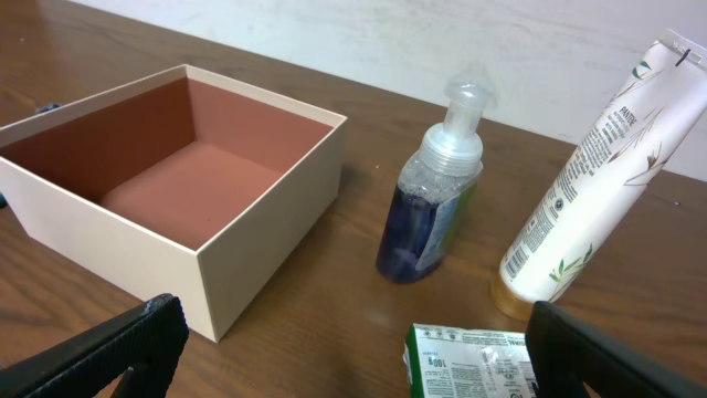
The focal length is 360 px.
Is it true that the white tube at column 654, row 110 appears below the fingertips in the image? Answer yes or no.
No.
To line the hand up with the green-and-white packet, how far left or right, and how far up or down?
The move is 2.9 in right and 4.7 in down.
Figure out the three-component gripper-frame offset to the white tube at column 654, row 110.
6.4 in right, 1.4 in up and 4.9 in forward, gripper frame.
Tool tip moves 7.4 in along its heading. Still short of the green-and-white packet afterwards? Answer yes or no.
No
